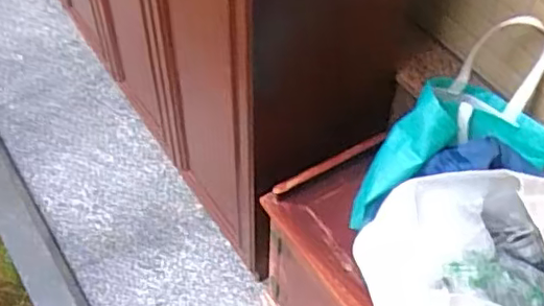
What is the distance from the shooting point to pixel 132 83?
1.823 m

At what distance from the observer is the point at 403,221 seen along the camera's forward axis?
948mm

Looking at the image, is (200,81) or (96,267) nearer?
(200,81)

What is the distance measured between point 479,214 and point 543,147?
0.925ft

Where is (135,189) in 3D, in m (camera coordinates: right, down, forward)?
(-0.378, 0.105, 1.807)

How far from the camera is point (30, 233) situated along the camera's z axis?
170.8 cm

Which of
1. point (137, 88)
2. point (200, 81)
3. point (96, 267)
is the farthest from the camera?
point (137, 88)

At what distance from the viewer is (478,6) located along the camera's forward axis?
3.941 feet

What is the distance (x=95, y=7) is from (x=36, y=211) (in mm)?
560

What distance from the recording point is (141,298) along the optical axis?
62.68 inches

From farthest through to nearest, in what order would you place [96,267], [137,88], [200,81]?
1. [137,88]
2. [96,267]
3. [200,81]

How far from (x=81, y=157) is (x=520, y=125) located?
122.5 cm

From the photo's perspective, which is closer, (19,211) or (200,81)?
(200,81)

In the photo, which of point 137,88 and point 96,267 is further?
point 137,88

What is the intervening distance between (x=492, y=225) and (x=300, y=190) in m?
0.414

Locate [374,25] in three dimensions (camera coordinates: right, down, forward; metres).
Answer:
(0.210, -0.257, 1.320)

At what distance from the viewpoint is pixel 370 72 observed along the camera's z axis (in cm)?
146.2

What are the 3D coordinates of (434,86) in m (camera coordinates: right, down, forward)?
(0.297, -0.120, 1.167)

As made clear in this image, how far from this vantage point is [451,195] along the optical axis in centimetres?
93.3

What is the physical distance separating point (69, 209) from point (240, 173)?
0.503 m

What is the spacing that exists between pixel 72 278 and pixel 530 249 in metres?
1.124

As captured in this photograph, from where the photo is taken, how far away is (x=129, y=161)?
1.862 m

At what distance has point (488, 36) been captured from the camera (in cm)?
114.5
